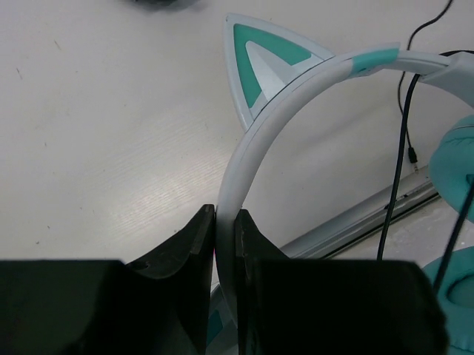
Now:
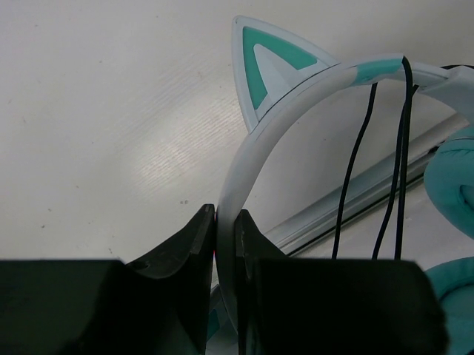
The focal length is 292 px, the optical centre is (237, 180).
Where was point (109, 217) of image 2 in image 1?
[106, 239]
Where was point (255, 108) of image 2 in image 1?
moved
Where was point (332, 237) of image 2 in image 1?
hidden
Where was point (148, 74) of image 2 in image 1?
[163, 120]
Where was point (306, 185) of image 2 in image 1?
[285, 225]
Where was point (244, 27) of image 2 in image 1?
moved
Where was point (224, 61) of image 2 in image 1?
[226, 118]
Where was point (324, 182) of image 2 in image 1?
[300, 224]
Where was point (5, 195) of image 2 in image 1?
[8, 209]
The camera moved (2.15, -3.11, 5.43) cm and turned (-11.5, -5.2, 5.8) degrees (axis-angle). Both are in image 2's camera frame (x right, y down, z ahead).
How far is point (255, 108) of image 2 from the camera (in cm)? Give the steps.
Same point in image 1: it moved, so can't triangulate
Depth ≈ 13.0 cm
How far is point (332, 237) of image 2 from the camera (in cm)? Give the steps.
Same point in image 1: hidden, so can't triangulate
Depth ≈ 32.7 cm
